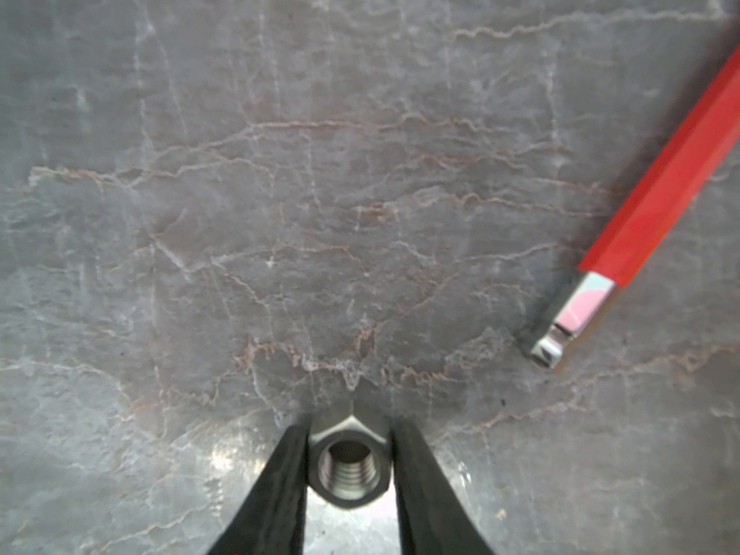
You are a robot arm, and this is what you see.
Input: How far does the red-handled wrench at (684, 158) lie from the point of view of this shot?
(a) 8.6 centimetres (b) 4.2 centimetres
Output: (a)
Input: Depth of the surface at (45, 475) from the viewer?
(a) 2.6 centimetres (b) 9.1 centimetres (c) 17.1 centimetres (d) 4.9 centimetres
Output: (b)
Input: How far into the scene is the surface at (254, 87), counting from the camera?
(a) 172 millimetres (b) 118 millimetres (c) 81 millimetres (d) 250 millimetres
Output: (c)
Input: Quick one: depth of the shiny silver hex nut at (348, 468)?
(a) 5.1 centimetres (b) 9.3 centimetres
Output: (b)
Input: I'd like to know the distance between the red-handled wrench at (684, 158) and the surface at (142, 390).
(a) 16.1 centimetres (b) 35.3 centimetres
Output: (a)
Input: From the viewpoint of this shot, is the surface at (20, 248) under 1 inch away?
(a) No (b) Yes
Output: (a)
